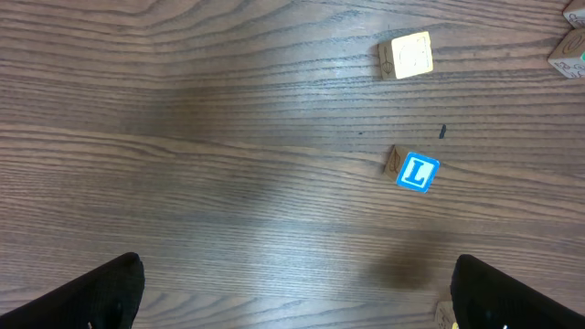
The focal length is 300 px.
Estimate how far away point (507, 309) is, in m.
0.070
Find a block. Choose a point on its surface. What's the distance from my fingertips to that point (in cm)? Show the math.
Where the fingertips would meet: pixel (290, 270), depth ≈ 9.5 cm
Block: pixel (405, 51), depth ≈ 22.4 cm
Forward = object depth - fingertip depth = 22.4 - 9.5 = 12.9 cm
Right of the fingertips ≈ 8.5 cm
Down from the fingertips ≈ -12.0 cm
Straight-line distance = √(forward² + right² + down²) = √(12.9² + 8.5² + (-12.0)²) = 19.6 cm
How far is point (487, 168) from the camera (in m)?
0.288
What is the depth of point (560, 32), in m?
0.257
